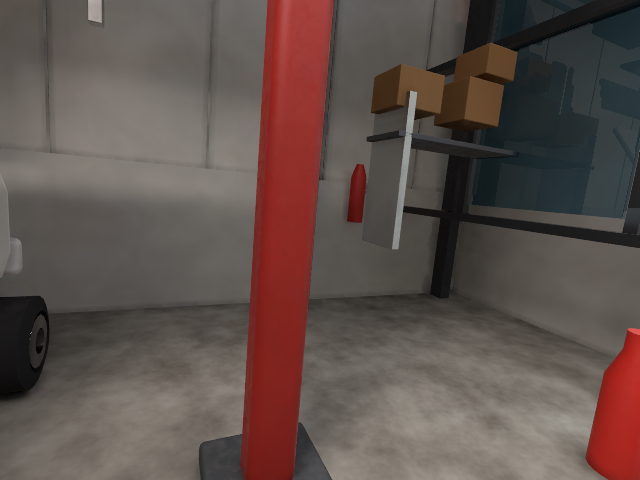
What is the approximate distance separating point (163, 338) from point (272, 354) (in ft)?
4.864

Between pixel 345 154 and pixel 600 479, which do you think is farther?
pixel 345 154

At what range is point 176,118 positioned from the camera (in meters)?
2.548

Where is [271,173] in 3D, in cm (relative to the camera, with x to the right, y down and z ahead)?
(-13.0, -17.8, 91.5)

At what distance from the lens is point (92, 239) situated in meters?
2.416

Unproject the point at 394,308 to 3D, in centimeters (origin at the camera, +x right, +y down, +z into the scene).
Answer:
(68.3, 62.8, 313.6)

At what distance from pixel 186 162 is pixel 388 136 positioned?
1.555 m

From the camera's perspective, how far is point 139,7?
234.6 cm

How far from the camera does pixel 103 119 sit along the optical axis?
2371mm

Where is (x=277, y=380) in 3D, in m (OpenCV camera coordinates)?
(-0.126, 0.416, 1.013)

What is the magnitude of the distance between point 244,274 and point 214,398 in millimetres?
1368

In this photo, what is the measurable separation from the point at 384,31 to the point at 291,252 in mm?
2945

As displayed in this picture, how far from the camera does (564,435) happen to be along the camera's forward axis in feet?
5.144

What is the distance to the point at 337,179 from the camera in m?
3.154

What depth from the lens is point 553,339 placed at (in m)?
2.720

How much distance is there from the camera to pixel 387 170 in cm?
208.1

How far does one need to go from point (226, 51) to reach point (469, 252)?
300.0 cm

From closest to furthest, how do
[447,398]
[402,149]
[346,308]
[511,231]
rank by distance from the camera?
1. [447,398]
2. [402,149]
3. [346,308]
4. [511,231]

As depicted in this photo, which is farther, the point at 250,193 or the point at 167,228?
the point at 250,193

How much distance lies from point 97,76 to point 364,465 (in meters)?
2.774

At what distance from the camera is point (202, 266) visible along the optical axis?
9.017 feet

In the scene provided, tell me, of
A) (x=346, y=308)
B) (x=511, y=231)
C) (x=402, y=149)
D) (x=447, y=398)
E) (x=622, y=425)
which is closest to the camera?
(x=622, y=425)

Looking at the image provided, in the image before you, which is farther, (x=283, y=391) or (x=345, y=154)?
(x=345, y=154)
